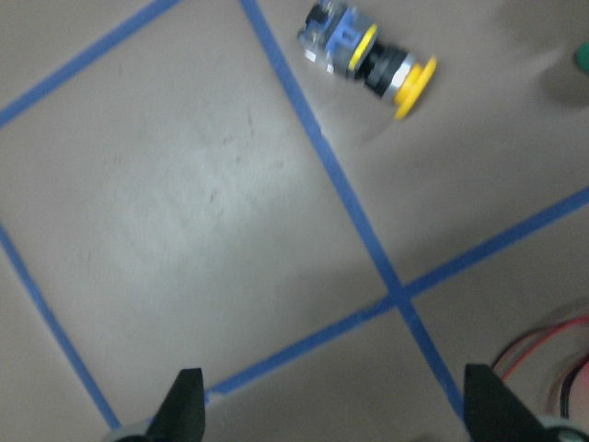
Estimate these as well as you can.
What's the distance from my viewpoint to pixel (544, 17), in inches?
That's 10.2 in.
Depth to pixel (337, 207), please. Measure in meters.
Approximately 0.290 m.
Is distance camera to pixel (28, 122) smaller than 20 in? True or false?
true
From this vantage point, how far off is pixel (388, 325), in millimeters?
It's 298 mm away.
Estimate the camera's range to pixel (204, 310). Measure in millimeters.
The camera is 310 mm from pixel (204, 310).
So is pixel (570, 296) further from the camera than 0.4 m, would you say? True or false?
false
